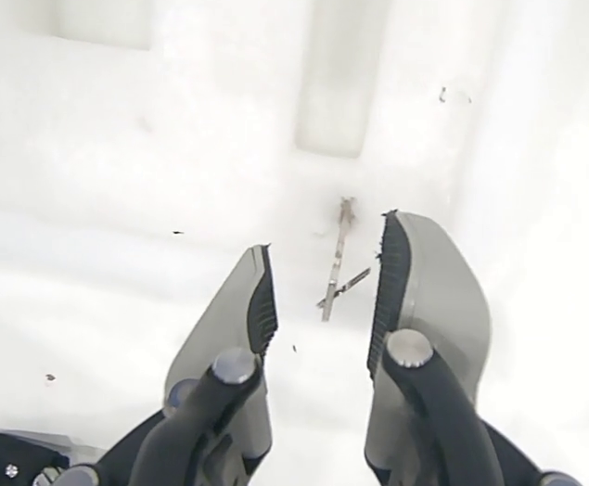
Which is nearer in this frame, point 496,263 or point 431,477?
point 431,477

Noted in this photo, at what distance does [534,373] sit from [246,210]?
0.150 meters

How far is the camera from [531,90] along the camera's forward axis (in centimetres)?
15.8

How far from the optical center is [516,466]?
0.232ft

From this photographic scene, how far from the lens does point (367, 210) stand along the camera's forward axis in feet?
0.493

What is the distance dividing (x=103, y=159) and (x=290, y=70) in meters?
0.073

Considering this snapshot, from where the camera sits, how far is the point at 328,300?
0.627 ft

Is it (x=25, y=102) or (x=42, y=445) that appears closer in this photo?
(x=25, y=102)

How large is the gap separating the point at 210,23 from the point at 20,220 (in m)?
0.132

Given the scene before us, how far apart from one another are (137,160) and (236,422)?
10.9cm

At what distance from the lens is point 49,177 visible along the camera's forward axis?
16.6 cm

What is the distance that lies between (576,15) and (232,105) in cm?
12.6

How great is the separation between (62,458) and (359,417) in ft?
0.536

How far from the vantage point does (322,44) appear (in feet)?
0.460

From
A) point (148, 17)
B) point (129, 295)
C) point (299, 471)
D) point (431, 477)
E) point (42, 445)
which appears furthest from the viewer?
point (42, 445)

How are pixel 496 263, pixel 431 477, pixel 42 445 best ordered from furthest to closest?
1. pixel 42 445
2. pixel 496 263
3. pixel 431 477

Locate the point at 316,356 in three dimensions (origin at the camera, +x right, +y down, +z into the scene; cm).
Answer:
(0.9, 5.4, 20.8)

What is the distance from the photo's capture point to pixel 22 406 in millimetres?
249

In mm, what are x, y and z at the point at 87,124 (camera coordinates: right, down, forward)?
(-72, -41, 159)

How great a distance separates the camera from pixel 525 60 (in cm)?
15.5

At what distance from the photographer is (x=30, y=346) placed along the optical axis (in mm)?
233

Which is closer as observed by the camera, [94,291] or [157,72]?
[157,72]

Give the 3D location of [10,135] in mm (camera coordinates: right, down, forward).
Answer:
(-102, -38, 164)
